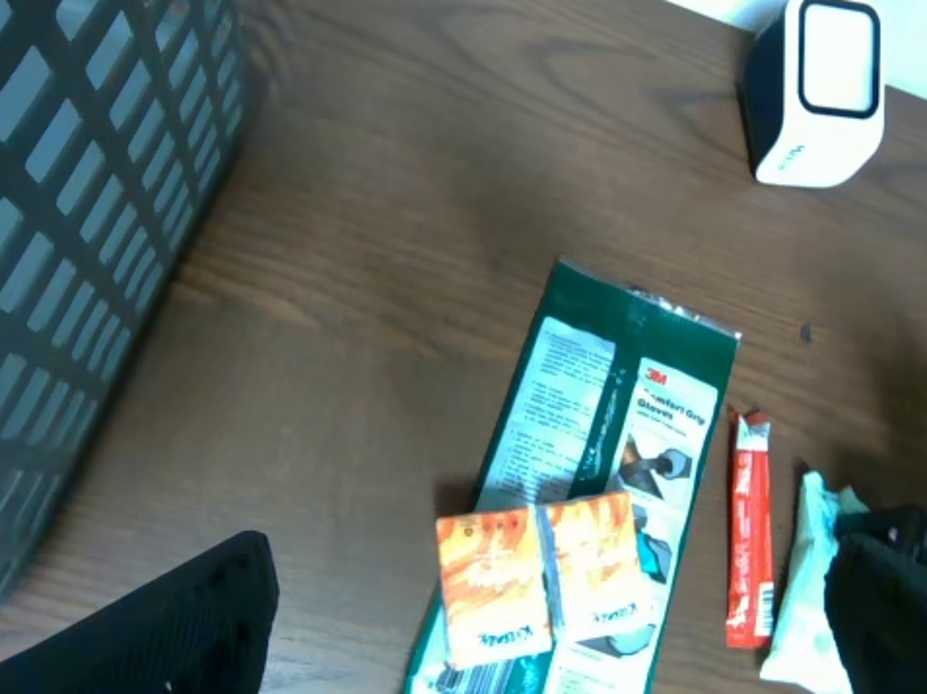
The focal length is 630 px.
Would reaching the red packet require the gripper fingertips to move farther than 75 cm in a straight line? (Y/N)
N
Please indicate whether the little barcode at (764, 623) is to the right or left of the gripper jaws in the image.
right
